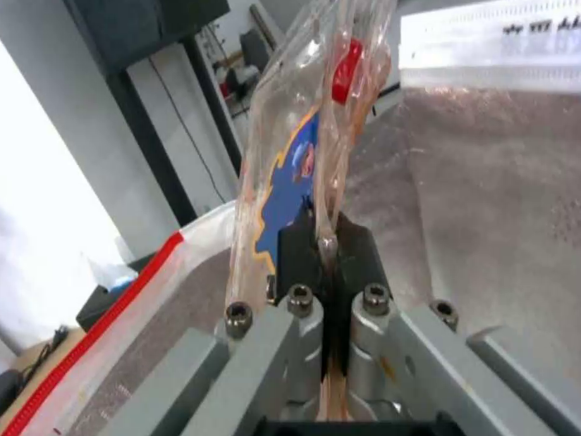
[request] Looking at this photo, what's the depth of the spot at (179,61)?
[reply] approx. 114.6 centimeters
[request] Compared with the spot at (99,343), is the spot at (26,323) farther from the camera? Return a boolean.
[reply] true
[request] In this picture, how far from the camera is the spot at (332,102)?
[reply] approx. 12.3 centimeters
